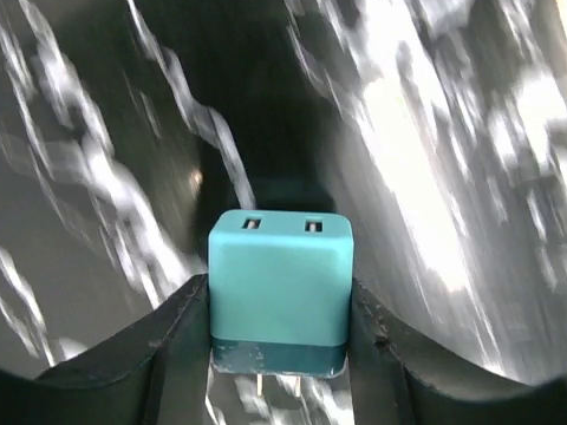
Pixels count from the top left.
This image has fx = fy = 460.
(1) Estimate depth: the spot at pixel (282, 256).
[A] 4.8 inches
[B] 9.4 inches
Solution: [A]
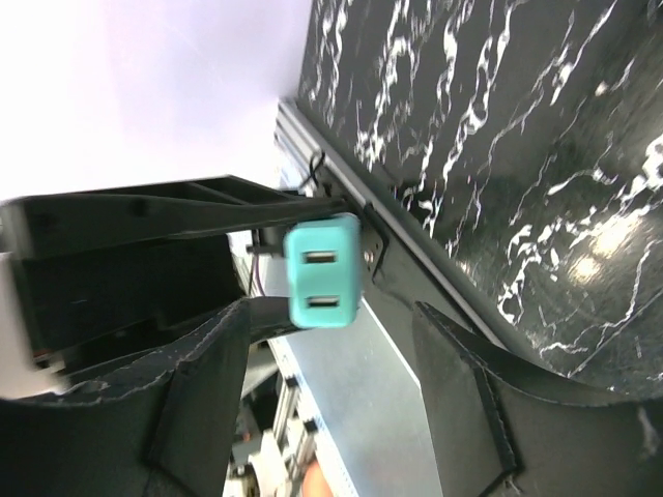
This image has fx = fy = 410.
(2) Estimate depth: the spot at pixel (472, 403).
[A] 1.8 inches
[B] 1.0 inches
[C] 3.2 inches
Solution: [C]
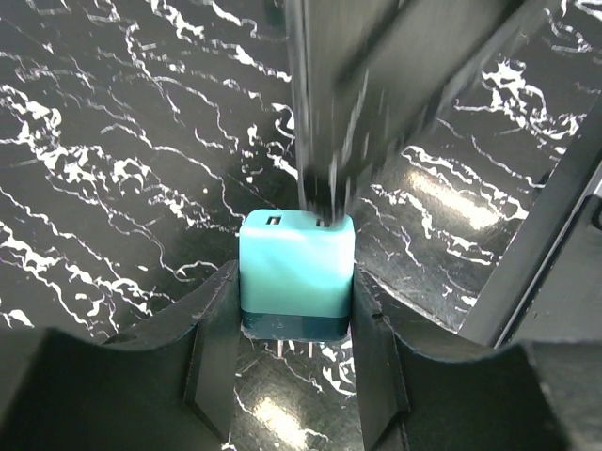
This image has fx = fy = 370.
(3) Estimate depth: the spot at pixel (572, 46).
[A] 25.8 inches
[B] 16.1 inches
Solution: [B]
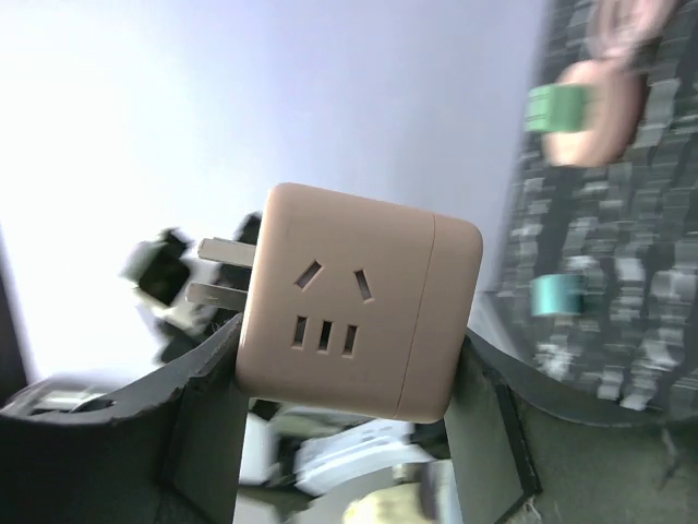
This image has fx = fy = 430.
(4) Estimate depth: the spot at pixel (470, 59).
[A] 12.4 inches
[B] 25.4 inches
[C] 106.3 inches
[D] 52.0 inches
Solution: [B]
